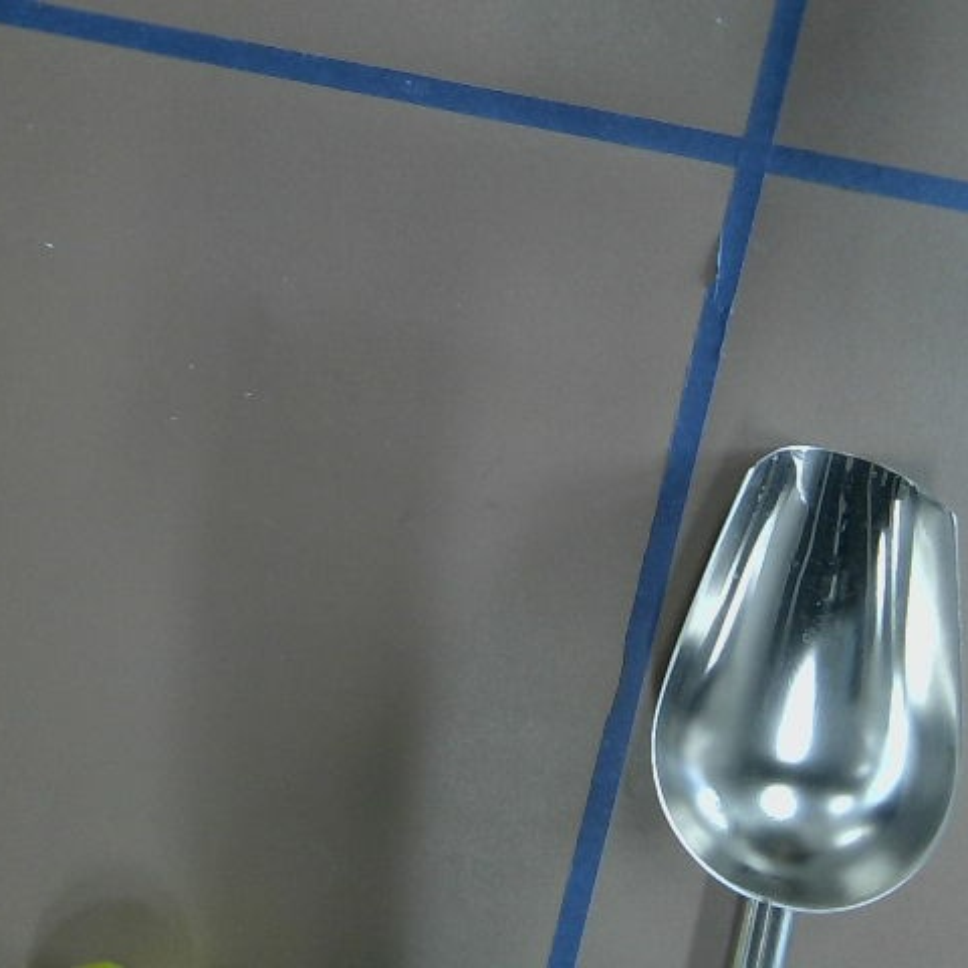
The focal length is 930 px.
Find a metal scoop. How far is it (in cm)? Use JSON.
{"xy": [805, 737], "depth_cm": 31.4}
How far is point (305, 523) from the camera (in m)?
0.340
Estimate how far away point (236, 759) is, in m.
0.349
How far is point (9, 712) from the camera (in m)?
0.353
